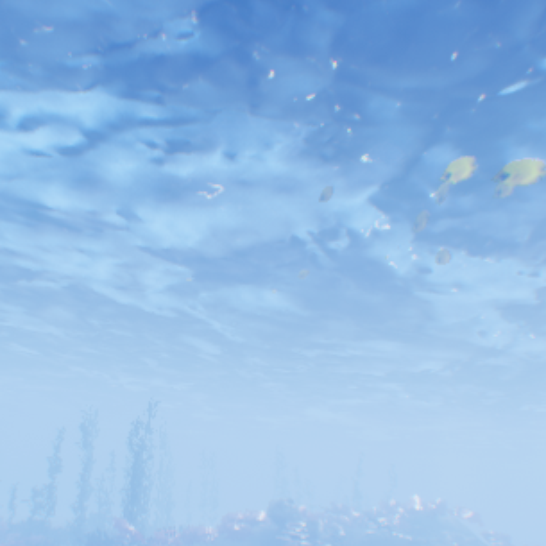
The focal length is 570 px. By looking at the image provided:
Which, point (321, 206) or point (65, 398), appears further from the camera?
point (65, 398)

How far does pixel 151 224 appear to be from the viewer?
20.3 m

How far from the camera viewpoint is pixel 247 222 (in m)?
20.1

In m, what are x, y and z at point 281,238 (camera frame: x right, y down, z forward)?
(0.13, -1.06, 21.18)

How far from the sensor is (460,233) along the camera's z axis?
20.5 m

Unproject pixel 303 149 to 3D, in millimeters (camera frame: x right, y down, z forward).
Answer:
(613, -3088, 16109)

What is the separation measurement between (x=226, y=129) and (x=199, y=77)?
1957 mm

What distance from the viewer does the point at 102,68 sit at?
13.2 m

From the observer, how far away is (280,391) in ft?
163

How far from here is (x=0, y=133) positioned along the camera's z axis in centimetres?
1533

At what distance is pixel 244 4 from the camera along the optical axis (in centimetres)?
1175

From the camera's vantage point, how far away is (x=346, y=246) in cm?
2164

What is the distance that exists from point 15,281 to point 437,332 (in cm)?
2133

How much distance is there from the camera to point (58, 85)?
537 inches

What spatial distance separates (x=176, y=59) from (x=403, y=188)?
25.8 feet

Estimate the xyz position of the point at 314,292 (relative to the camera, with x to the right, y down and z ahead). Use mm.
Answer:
(1595, 1052, 26251)

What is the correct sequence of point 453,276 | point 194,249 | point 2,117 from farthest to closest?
point 453,276
point 194,249
point 2,117

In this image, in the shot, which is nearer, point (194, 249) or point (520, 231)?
point (520, 231)

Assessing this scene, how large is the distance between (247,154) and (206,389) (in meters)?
38.0

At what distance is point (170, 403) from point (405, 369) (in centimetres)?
3079

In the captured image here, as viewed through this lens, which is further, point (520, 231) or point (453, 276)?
point (453, 276)

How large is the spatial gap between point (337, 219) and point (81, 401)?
180 ft

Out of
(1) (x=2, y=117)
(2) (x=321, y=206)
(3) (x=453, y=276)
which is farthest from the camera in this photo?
(3) (x=453, y=276)
